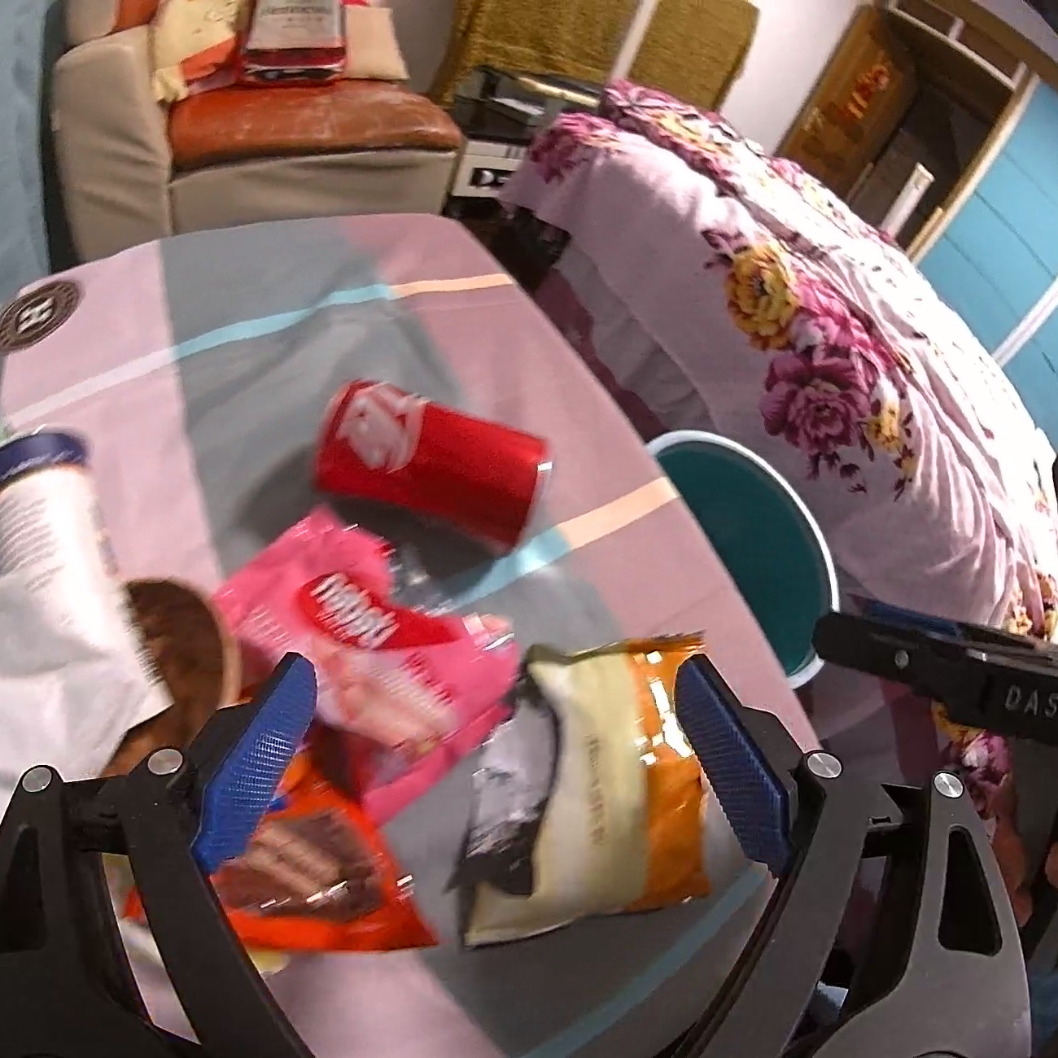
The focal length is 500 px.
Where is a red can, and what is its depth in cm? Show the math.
Pixel: (391, 446)
Opposite edges: (323, 427), (538, 495)
Apparent size = √((538 - 323)² + (495 - 427)²) = 225 px
Physical size ≈ 9.0 cm
Distance from the camera = focal length · physical size / apparent size = 500 · 9.0 / 225 = 20.0 cm
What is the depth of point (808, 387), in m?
0.426
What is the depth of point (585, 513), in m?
0.266
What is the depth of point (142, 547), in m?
0.190
